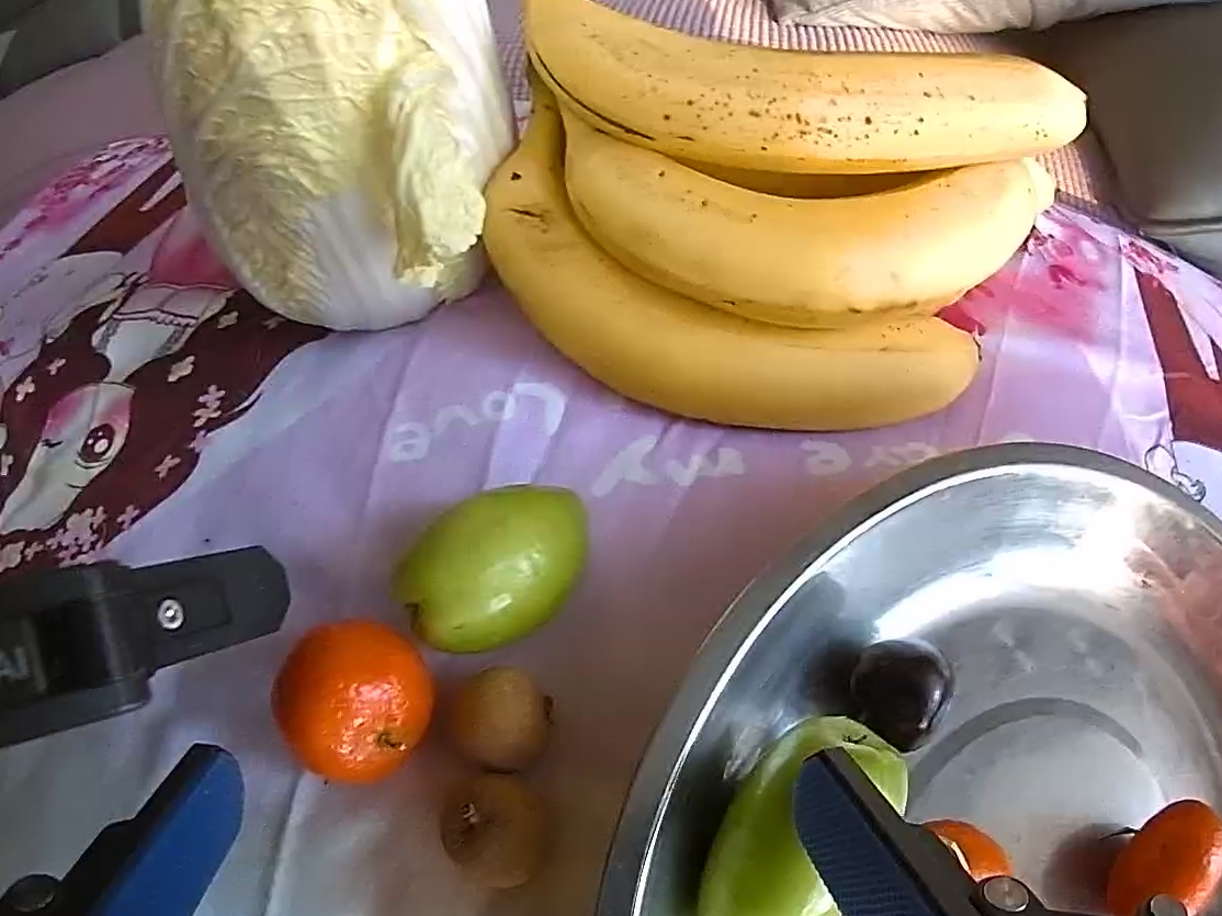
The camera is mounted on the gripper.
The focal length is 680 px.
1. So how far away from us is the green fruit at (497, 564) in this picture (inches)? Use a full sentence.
From the lens, the green fruit at (497, 564) is about 6.0 inches away.
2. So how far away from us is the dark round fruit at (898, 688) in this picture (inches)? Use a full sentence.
From the lens, the dark round fruit at (898, 688) is about 5.3 inches away.
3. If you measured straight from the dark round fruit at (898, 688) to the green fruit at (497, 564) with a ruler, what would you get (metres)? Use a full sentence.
The vector from the dark round fruit at (898, 688) to the green fruit at (497, 564) has a length of 0.098 metres.
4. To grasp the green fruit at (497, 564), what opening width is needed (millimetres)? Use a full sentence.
Measured across, the green fruit at (497, 564) comes to 48 millimetres.
